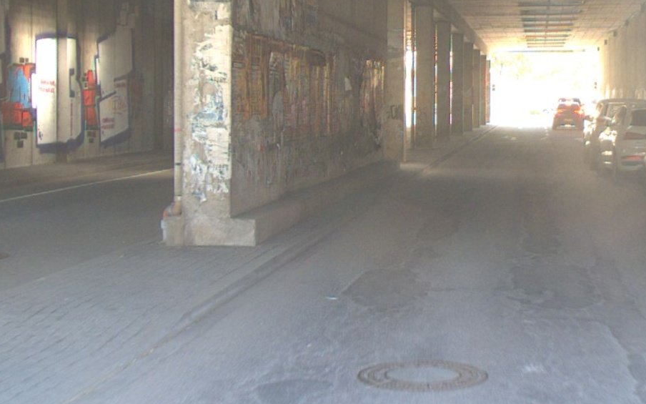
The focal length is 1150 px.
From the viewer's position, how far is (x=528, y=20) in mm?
49282

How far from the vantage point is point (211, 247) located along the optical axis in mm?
11908

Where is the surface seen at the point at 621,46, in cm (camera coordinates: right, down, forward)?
(1419, -701, 5360)

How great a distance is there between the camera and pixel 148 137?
3531 centimetres

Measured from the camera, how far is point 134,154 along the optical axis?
109ft

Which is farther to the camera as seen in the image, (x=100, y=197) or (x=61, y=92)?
(x=61, y=92)

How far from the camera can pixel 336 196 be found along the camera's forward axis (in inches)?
648

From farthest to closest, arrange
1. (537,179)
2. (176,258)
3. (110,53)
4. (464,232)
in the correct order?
(110,53)
(537,179)
(464,232)
(176,258)

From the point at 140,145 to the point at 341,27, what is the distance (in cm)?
1751

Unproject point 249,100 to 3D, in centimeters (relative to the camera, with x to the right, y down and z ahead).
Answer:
(-77, -102, 1237)

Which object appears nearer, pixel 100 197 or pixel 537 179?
pixel 100 197

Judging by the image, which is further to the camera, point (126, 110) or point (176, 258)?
point (126, 110)

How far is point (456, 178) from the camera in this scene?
77.0ft

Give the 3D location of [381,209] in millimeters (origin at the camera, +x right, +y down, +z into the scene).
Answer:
(862, 101, 17178)

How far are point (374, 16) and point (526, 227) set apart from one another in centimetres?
813

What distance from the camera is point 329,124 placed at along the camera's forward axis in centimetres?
1730

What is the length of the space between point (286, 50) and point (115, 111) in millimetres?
19210

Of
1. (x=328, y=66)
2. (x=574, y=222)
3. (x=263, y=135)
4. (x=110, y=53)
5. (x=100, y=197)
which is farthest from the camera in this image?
(x=110, y=53)

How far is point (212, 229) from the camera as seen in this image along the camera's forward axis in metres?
12.0

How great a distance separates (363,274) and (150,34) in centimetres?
2545

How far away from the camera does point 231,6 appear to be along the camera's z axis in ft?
38.6

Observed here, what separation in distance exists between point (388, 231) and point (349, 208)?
1.89m

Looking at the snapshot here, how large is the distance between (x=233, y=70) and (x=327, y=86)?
5275 mm
